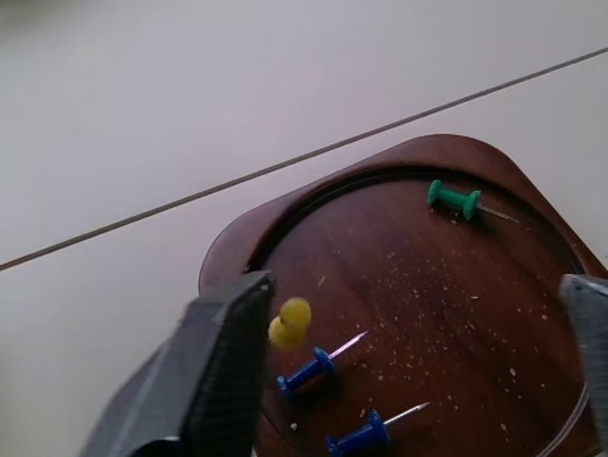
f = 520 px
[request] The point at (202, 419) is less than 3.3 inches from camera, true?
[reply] yes
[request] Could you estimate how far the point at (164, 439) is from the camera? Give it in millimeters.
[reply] 48 millimeters
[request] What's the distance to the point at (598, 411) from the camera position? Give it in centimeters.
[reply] 7.2 centimeters
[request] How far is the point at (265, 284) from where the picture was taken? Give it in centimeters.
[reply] 7.8 centimeters
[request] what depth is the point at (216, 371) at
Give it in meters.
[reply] 0.056 meters
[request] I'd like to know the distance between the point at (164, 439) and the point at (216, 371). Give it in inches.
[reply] 0.4 inches
